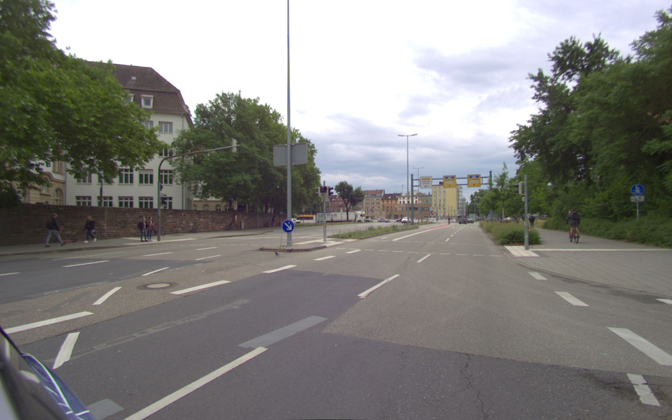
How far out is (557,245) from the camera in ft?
55.8

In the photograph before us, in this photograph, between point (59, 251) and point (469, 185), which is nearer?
point (59, 251)

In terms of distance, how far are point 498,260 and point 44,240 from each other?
73.8ft

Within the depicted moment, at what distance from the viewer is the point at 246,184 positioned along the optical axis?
38989 millimetres

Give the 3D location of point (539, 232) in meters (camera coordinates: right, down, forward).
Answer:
(11.73, 1.31, 19.61)

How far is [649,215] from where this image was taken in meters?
18.3

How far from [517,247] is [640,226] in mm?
7250

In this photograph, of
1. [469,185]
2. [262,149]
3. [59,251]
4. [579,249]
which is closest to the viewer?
[579,249]

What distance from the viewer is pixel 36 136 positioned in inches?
593

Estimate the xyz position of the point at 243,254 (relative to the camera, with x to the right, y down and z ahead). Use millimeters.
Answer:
(-3106, 1602, 12429)

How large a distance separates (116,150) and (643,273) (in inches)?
921

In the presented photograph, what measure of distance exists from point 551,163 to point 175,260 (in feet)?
124

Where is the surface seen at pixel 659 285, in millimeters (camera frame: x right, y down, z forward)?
(7331, 1650, 7788)

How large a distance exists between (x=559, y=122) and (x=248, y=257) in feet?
117

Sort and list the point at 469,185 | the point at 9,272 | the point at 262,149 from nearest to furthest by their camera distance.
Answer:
the point at 9,272 → the point at 262,149 → the point at 469,185

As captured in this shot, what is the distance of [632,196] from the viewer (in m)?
23.3

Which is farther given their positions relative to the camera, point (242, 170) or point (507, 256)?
point (242, 170)

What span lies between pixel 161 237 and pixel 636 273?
91.3ft

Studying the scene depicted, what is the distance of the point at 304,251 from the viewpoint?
557 inches

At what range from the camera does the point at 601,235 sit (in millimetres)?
22830

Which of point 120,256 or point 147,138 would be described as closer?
point 120,256

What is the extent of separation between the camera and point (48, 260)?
1242cm

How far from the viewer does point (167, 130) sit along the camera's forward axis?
46.3 m
